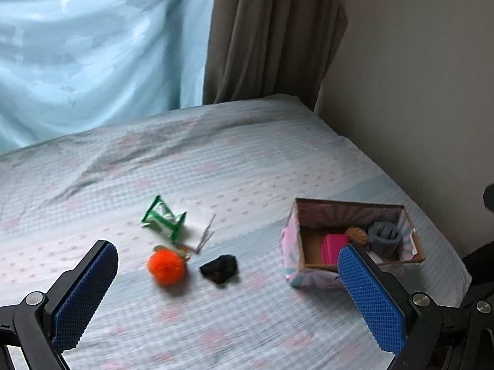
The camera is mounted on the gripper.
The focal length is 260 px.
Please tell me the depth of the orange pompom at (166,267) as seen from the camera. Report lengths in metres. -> It's roughly 0.48 metres from the lens.
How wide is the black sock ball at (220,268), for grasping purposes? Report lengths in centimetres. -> roughly 8 centimetres
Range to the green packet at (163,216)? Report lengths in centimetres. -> Approximately 60 centimetres.
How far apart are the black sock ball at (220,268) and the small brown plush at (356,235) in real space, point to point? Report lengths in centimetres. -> My estimate is 33 centimetres.
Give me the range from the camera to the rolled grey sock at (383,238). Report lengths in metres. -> Approximately 0.56 metres.
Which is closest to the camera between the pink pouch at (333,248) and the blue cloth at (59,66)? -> It looks like the pink pouch is nearer.
